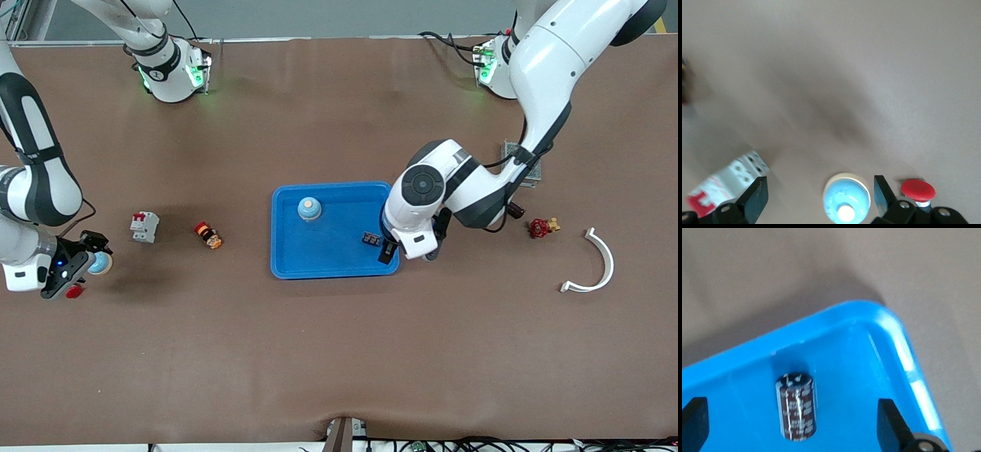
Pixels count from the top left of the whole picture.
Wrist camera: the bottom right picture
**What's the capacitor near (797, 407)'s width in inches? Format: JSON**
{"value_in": 1.1}

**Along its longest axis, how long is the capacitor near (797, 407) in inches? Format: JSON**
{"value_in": 2.1}

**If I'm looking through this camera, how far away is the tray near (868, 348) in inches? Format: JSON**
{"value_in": 9.2}

